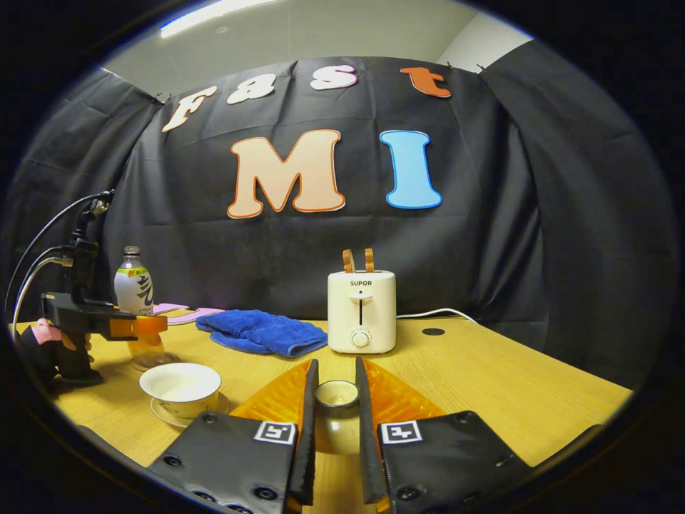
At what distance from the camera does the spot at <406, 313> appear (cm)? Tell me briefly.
The depth of the spot at <406, 313> is 63.5 centimeters.
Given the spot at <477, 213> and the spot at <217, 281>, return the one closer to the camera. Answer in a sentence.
From the camera's viewpoint, the closer of the spot at <477, 213> and the spot at <217, 281> is the spot at <477, 213>.
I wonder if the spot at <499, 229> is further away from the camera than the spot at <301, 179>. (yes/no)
no
